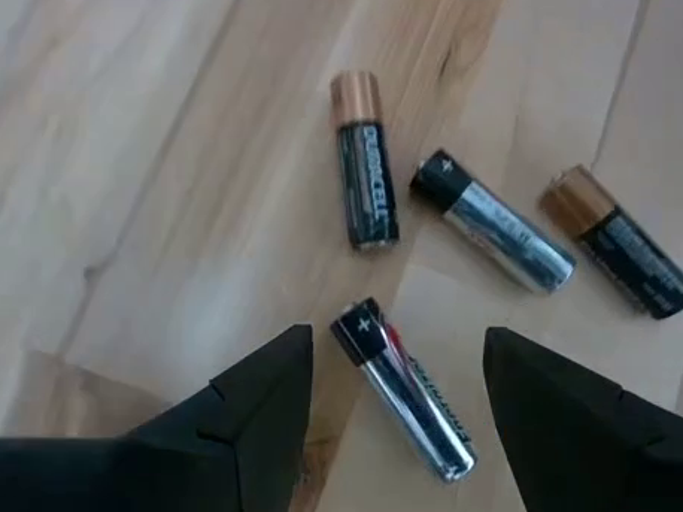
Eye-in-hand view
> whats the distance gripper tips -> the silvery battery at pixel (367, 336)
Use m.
0.016 m
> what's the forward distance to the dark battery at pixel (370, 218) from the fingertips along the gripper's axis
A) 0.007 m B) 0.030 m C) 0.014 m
B
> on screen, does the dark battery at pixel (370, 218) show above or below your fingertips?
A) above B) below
A
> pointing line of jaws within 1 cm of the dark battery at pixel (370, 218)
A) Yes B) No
B
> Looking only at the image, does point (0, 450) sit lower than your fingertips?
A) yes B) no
A
